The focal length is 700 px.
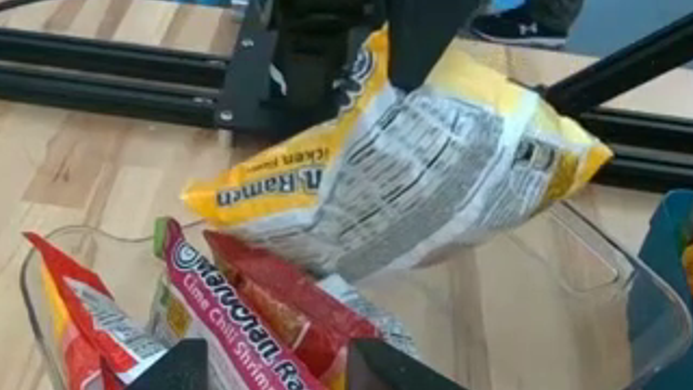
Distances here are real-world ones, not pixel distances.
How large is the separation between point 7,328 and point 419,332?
23.9 cm

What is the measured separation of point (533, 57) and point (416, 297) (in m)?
0.329

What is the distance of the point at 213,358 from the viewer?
0.262m

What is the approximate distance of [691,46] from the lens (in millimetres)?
479

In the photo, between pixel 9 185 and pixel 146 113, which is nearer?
pixel 9 185

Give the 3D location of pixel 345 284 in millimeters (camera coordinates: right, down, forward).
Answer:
(-1, 37, 288)

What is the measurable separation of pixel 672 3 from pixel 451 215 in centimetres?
272.6

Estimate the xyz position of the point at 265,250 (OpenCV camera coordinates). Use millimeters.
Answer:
(-34, 23, 290)

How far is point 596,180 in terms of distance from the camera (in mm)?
549

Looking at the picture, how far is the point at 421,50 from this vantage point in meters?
0.249

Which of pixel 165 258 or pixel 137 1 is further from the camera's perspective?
pixel 137 1

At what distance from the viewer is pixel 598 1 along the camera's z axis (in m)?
2.645

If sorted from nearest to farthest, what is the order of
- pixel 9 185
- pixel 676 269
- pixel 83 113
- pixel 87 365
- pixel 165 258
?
pixel 87 365, pixel 165 258, pixel 676 269, pixel 9 185, pixel 83 113

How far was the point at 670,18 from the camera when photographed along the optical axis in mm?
2598

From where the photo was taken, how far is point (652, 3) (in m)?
2.675

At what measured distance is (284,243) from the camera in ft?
0.932

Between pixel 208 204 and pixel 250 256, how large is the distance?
30 millimetres
